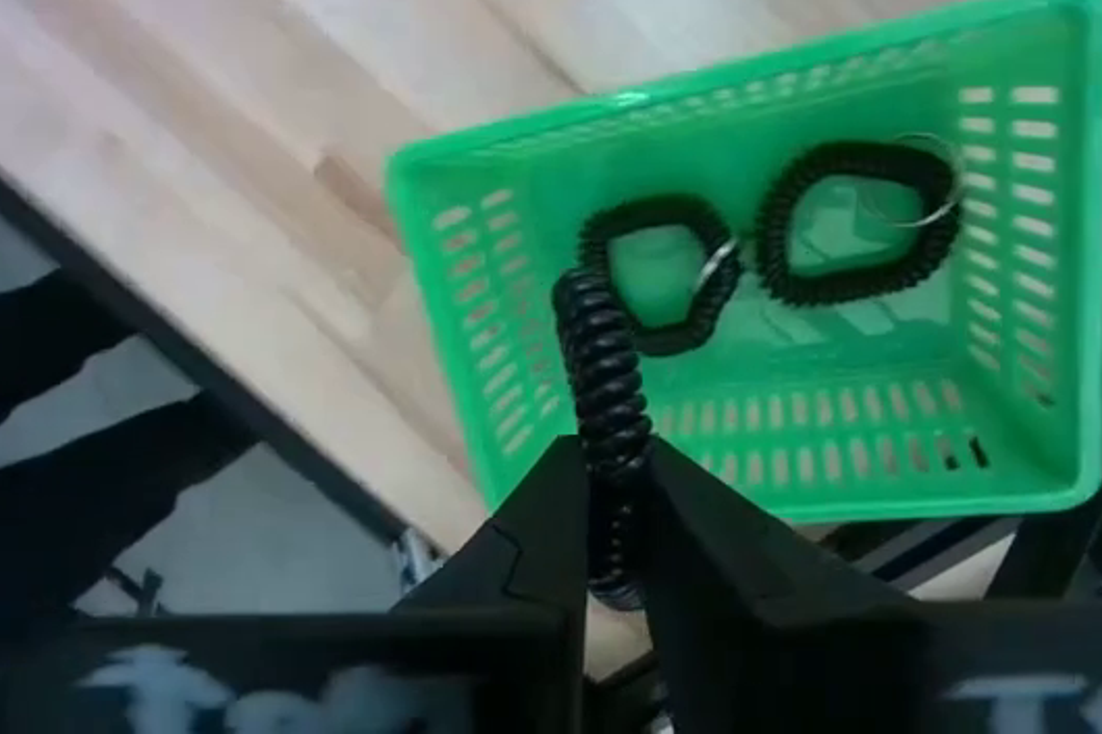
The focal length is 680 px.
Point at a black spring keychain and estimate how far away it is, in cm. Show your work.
Location: (899, 163)
Opposite edges: (755, 223), (959, 223)
Apparent size = 959 − 755 = 204 px
Real size ≈ 5.3 cm
Distance from the camera = focal length × real size ÷ apparent size = 680 × 5.3 ÷ 204 = 17.7 cm
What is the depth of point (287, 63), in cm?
22.3
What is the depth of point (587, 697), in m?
0.290
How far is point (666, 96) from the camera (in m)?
0.144
